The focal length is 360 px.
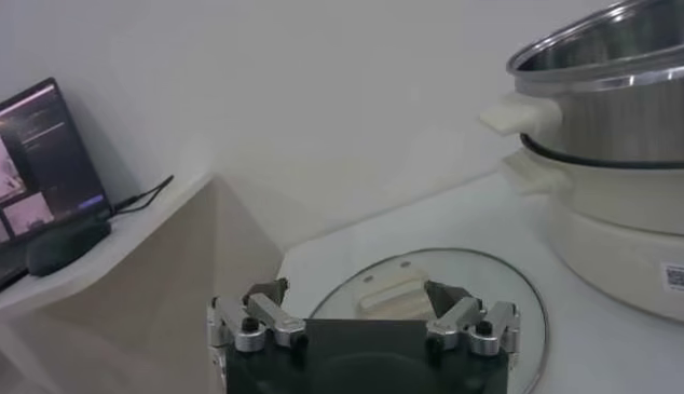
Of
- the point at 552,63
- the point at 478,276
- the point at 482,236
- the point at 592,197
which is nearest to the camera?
the point at 592,197

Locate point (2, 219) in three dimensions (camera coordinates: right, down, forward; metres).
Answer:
(-0.649, 0.043, 0.675)

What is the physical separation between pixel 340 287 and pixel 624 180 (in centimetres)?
35.9

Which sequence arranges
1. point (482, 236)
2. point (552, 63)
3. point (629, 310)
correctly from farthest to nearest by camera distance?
point (482, 236)
point (552, 63)
point (629, 310)

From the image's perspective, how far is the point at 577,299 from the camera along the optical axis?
34.2 centimetres

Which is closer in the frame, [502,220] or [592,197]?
[592,197]

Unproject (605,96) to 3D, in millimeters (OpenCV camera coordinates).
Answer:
(176, -67, 233)

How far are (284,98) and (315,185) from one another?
0.542 feet

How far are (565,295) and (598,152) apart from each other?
165 mm

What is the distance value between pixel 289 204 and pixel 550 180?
48.1 cm

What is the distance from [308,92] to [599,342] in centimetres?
51.9

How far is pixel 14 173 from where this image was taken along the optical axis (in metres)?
0.656

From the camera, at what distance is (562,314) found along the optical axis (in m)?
0.333

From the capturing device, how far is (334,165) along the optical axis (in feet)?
2.152

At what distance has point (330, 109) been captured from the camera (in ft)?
2.036

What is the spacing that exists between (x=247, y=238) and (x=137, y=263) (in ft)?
0.831

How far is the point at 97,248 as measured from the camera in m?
0.450

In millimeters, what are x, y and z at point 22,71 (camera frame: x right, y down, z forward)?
(-579, -226, 641)

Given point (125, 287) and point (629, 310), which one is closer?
point (629, 310)

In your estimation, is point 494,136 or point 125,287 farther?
point 125,287

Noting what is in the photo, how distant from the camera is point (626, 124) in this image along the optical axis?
0.231 m

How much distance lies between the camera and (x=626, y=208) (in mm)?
264

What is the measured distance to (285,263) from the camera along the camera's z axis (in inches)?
25.69
